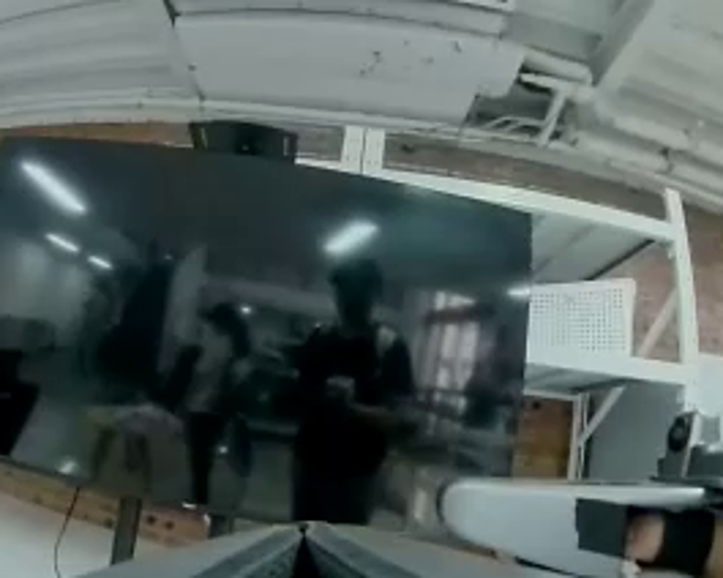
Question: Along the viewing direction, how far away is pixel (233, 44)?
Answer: 146.5cm.

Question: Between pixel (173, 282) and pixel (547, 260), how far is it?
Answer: 126.3cm.

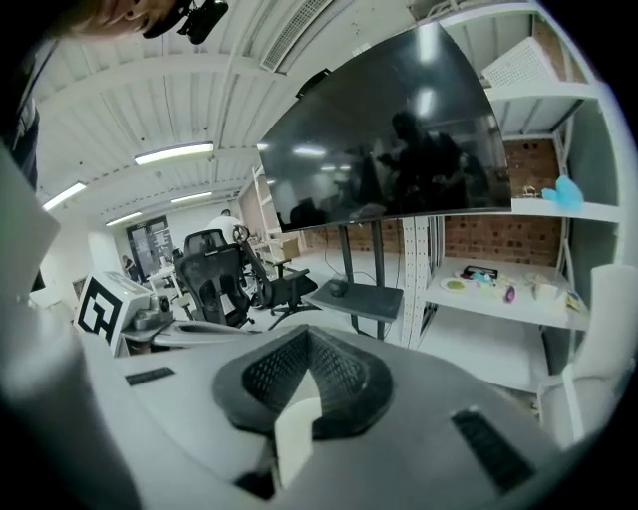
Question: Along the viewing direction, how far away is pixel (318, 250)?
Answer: 207.3cm.

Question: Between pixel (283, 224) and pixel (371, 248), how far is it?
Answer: 99.3cm.

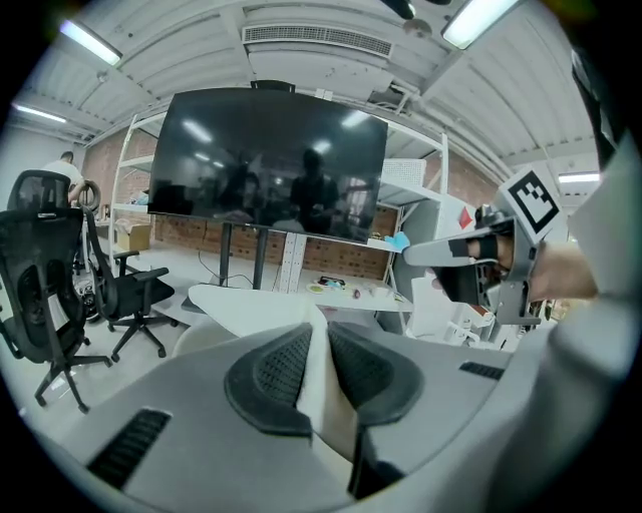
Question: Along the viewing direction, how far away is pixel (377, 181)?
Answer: 69.3cm.

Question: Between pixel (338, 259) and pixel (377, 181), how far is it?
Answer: 95.5cm.

